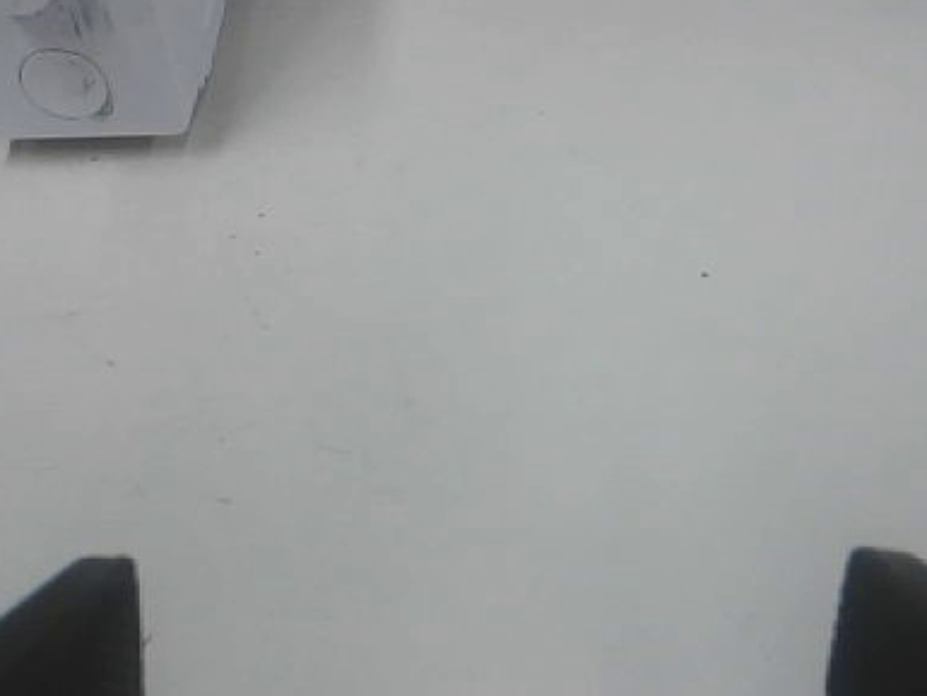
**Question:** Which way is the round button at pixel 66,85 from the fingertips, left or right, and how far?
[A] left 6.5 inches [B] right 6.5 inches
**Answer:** [A]

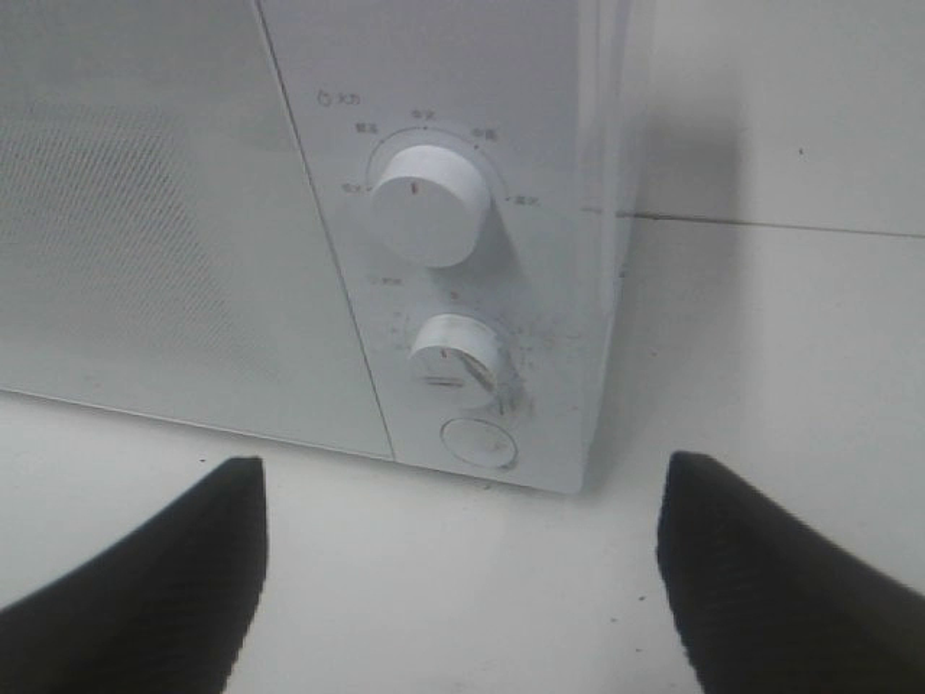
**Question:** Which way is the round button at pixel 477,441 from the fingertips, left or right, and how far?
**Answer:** right 0.4 inches

